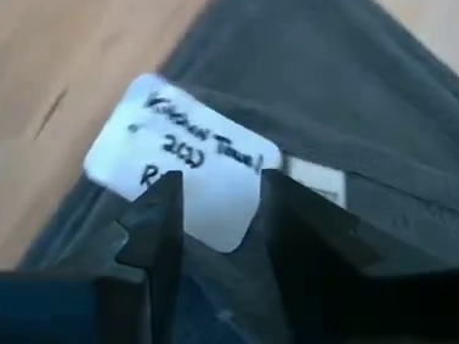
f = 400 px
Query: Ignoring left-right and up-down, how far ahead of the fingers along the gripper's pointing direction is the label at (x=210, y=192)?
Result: 25 mm forward.
